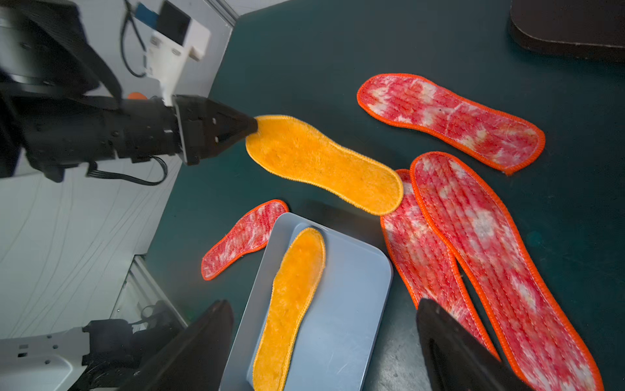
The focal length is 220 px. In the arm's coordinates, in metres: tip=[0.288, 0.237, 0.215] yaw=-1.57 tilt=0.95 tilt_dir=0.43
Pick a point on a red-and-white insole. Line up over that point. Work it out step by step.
Red-and-white insole: pixel (465, 212)
Going straight down, the gripper lands at: (406, 294)
Error right in the picture ≈ 0.073 m
Error up in the picture ≈ 0.080 m
Picture right, in the arm's axes = (cos(yaw), sin(yaw)) = (cos(-1.57), sin(-1.57)) = (0.001, -1.000)
Picture up, in the arm's axes = (-sin(yaw), cos(yaw)) = (1.000, 0.001)
Move = error right × picture right + error up × picture up = 0.073 × (0.001, -1.000) + 0.080 × (1.000, 0.001) = (0.080, -0.073) m
Target = tip + move = (0.288, 0.237) + (0.080, -0.073) = (0.368, 0.164) m
Length of the move = √(0.080² + (-0.073)²) = 0.108 m
Lined up already (within 0.02 m)? 0.108 ≥ 0.02, so no
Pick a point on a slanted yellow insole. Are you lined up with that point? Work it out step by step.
Slanted yellow insole: pixel (296, 281)
Going straight down, the gripper lands at: (406, 294)
Error right in the picture ≈ -0.152 m
Error up in the picture ≈ 0.011 m
Picture right, in the arm's axes = (cos(yaw), sin(yaw)) = (cos(-1.57), sin(-1.57)) = (0.001, -1.000)
Picture up, in the arm's axes = (-sin(yaw), cos(yaw)) = (1.000, 0.001)
Move = error right × picture right + error up × picture up = -0.152 × (0.001, -1.000) + 0.011 × (1.000, 0.001) = (0.011, 0.152) m
Target = tip + move = (0.288, 0.237) + (0.011, 0.152) = (0.299, 0.389) m
Length of the move = √(0.011² + 0.152²) = 0.152 m
Lined up (within 0.02 m)? 0.152 ≥ 0.02, so no
